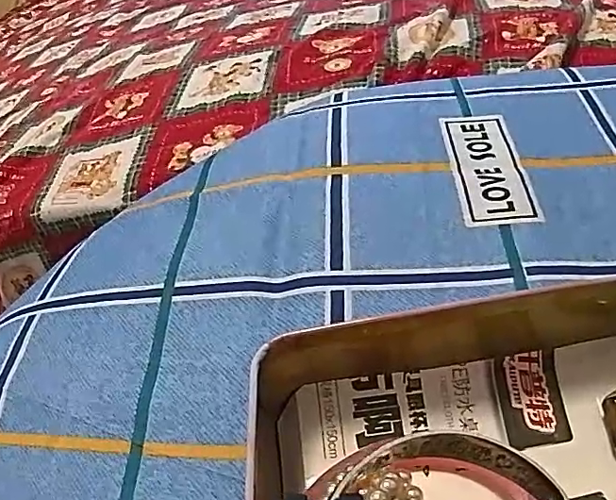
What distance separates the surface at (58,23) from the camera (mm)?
1142mm.

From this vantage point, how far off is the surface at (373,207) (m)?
0.273m.

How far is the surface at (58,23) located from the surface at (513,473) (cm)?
130.0cm.

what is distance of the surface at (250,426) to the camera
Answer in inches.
5.8in.

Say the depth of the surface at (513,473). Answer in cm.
15.2cm.

